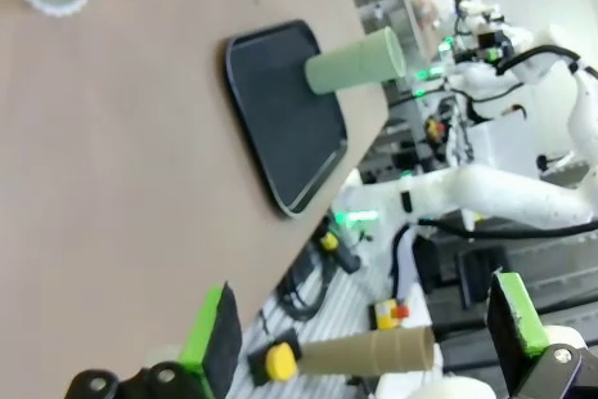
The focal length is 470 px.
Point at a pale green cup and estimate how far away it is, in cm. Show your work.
Position in the image: (373, 59)
Endpoints: (307, 81), (401, 50)
Size in pixels = √((401 − 307)² + (81 − 50)²) = 99 px
Actual size ≈ 17.2 cm
Distance from the camera = focal length × actual size / size in pixels = 470 × 17.2 / 99 = 81.7 cm
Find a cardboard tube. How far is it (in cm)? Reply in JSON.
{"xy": [396, 350], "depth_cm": 76.4}
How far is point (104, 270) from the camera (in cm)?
34.4
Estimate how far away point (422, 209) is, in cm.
113.4
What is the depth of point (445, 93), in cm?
273.4
